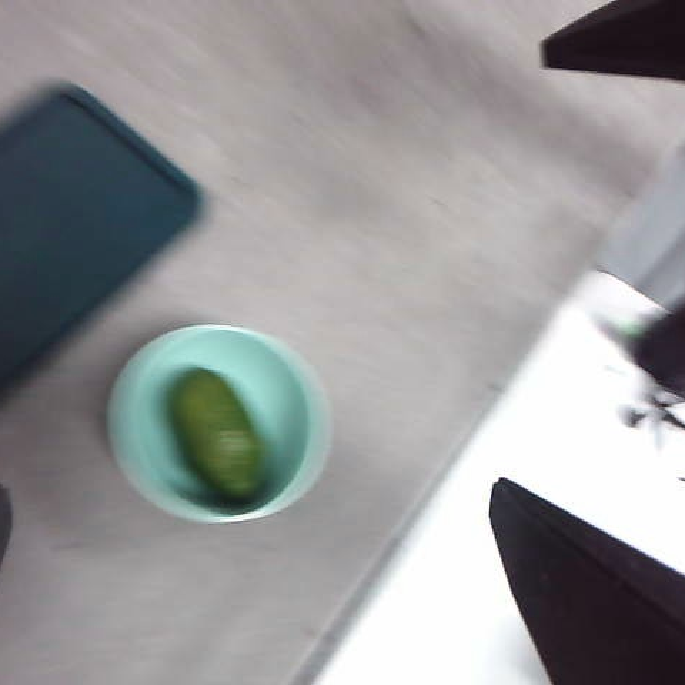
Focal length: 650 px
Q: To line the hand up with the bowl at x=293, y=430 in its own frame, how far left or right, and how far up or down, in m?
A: right: 0.024 and down: 0.124
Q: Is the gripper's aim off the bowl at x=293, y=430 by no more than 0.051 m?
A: No.
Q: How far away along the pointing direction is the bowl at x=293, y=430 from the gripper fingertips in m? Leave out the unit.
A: 0.259
